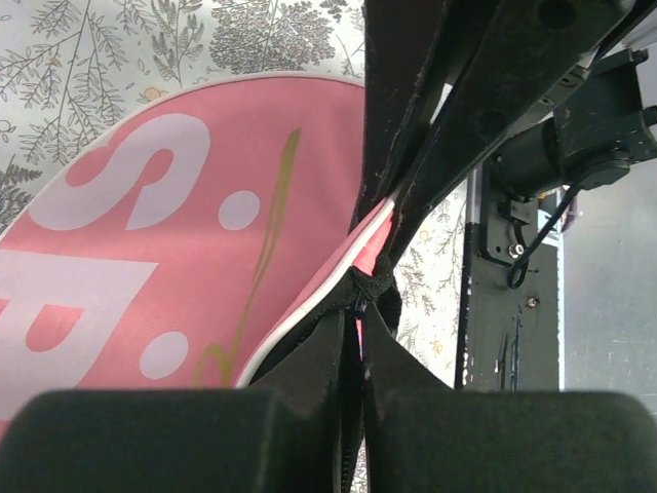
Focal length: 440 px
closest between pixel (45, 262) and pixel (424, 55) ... pixel (424, 55)
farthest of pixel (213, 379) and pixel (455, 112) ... pixel (213, 379)
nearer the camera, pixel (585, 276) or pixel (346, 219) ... pixel (346, 219)
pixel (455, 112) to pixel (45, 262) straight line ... 20 centimeters
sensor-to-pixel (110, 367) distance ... 17 centimeters
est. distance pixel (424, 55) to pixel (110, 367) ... 16 centimeters
